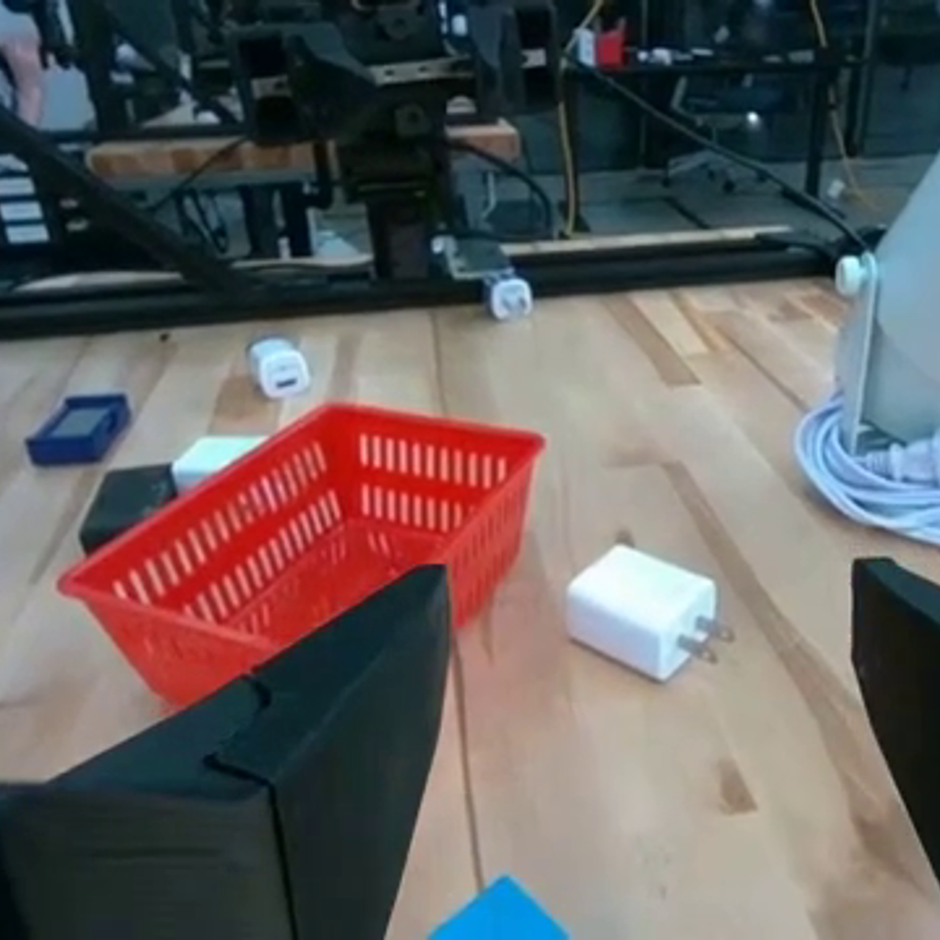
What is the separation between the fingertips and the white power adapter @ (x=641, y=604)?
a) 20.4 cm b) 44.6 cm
a) 20.4 cm
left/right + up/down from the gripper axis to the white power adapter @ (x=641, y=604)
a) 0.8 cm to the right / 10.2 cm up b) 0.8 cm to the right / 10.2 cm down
b) 0.8 cm to the right / 10.2 cm down
